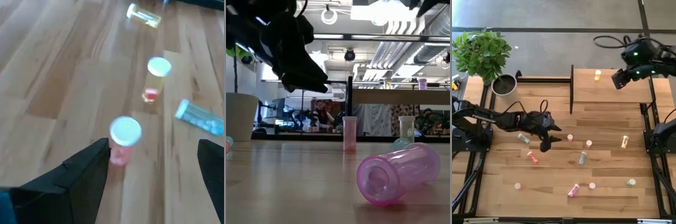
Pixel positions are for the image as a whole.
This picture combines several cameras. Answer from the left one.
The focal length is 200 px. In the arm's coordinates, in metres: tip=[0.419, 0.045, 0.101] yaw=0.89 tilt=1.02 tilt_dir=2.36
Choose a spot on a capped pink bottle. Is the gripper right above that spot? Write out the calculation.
Capped pink bottle: pixel (123, 140)
Going straight down, the gripper lands at: (130, 203)
Error right in the image ≈ -0.015 m
Error up in the image ≈ 0.036 m
Image right, in the arm's axes = (cos(yaw), sin(yaw)) = (cos(0.89), sin(0.89)) = (0.629, 0.777)
Image up, in the arm's axes = (-sin(yaw), cos(yaw)) = (-0.777, 0.629)
Move = error right * image right + error up * image up = -0.015 * (0.629, 0.777) + 0.036 * (-0.777, 0.629) = (-0.037, 0.011) m
Target = tip + move = (0.419, 0.045) + (-0.037, 0.011) = (0.382, 0.056) m
Distance to move = sqrt((-0.037)^2 + 0.011^2) = 0.039 m
Lined up (within 0.02 m)? 0.039 >= 0.02, so no
